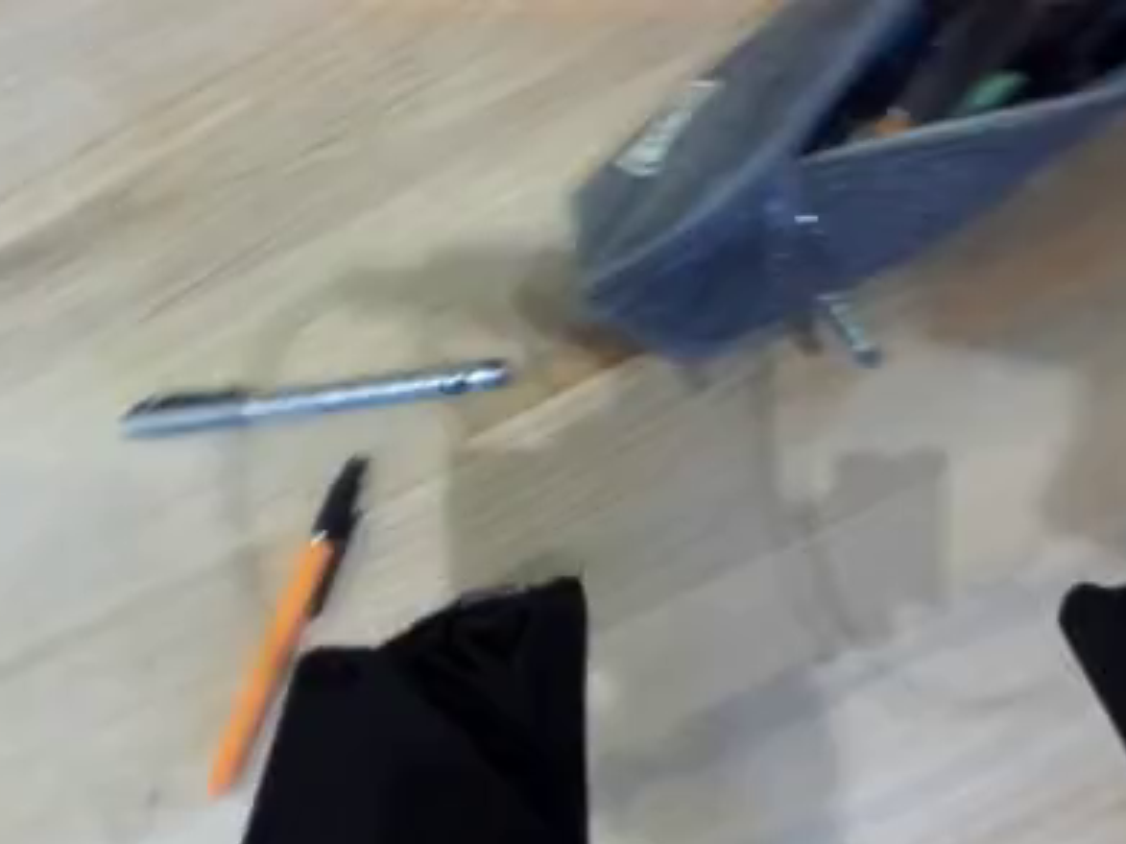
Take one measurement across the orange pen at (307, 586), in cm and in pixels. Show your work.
Actual size ≈ 14.3 cm
Edges: (218, 793), (364, 458)
Apparent size = √((364 - 218)² + (793 - 458)²) = 365 px
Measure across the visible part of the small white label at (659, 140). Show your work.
Actual size ≈ 4.1 cm
Edges: (630, 173), (713, 82)
Apparent size = √((713 - 630)² + (173 - 82)²) = 123 px
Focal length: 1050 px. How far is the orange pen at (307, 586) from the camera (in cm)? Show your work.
Distance = focal length · actual size / apparent size = 1050 · 14.3 / 365 = 41.1 cm
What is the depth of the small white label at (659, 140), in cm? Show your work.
Distance = focal length · actual size / apparent size = 1050 · 4.1 / 123 = 35.0 cm
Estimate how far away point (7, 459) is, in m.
0.395
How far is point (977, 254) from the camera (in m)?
0.400
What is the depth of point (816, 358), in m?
0.402
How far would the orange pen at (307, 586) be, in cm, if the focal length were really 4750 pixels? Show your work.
Distance = focal length · actual size / apparent size = 4750 · 14.3 / 365 = 186.1 cm
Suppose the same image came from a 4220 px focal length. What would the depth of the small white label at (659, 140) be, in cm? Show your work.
Distance = focal length · actual size / apparent size = 4220 · 4.1 / 123 = 140.7 cm
